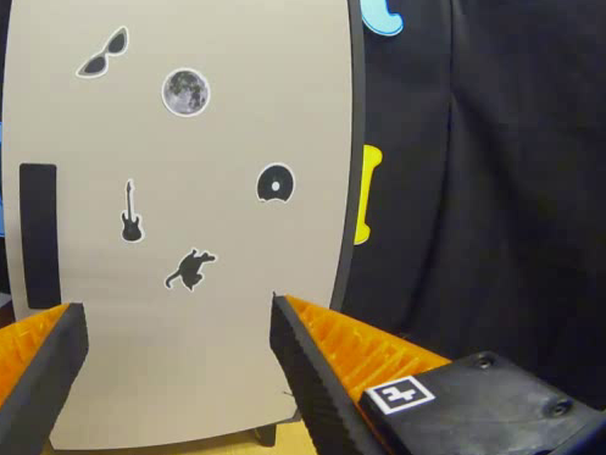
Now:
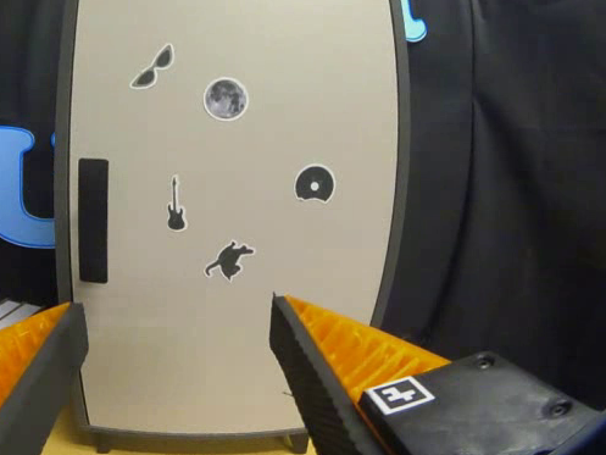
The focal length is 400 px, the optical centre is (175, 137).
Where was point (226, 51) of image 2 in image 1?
[186, 40]
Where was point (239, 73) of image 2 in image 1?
[200, 64]
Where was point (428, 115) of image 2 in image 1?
[405, 110]
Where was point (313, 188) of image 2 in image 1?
[274, 188]
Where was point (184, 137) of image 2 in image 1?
[141, 133]
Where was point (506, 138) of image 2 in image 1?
[485, 135]
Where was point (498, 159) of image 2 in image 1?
[476, 155]
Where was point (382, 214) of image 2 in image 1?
[341, 211]
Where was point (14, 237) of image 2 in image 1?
out of view
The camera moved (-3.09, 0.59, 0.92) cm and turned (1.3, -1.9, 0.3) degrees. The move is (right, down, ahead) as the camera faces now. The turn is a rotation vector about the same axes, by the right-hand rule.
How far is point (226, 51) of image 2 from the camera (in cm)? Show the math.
Match in image 1: (186, 40)
Lens distortion: too large to triangulate
Depth by eye ≈ 40.4 cm
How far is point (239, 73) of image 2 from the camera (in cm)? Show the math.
Match in image 1: (200, 64)
Lens distortion: too large to triangulate
Depth by eye ≈ 40.4 cm
